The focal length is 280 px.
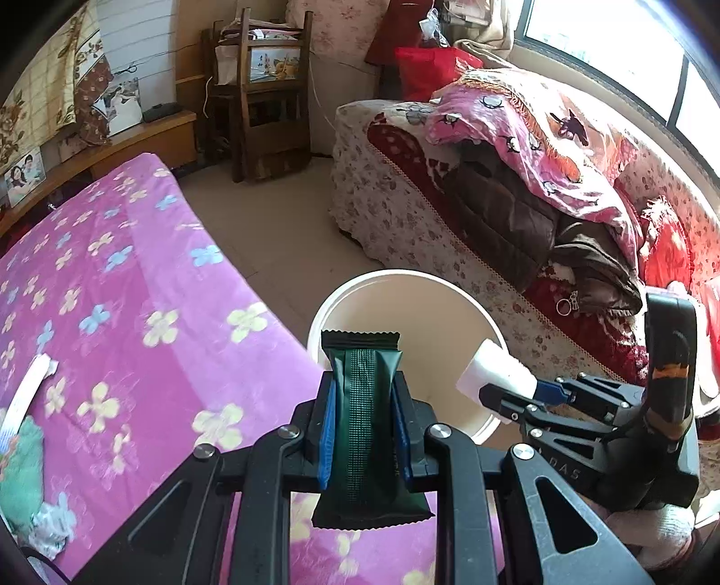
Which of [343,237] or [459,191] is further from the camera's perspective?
[343,237]

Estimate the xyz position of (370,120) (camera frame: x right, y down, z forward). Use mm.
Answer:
(28, -489, 597)

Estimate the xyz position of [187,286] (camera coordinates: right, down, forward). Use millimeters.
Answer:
(-165, -22, 228)

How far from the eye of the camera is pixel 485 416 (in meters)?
0.317

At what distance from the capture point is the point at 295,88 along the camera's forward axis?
3.378 feet

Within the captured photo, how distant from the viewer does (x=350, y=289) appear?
36.9 centimetres

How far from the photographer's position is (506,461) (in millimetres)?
65

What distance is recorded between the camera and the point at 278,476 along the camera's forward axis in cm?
5.9

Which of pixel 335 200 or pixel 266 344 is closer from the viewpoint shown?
pixel 266 344

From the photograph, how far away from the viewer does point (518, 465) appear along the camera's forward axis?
0.058 m

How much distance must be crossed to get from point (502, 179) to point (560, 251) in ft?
0.621

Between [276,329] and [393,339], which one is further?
[276,329]

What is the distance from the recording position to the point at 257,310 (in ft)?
0.740

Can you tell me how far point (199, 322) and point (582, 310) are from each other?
24.25 inches

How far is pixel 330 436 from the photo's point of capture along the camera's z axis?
0.085 meters

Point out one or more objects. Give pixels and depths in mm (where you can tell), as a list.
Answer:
- flower-patterned sofa (404,202): 677 mm
- brown jacket (517,217): 465 mm
- white strip (27,391)
- cream bin (341,297): 361 mm
- green cloth (19,477)
- pink flowered cover (135,293): 212 mm

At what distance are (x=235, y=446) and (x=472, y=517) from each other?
0.160m

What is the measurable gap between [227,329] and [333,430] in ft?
0.508
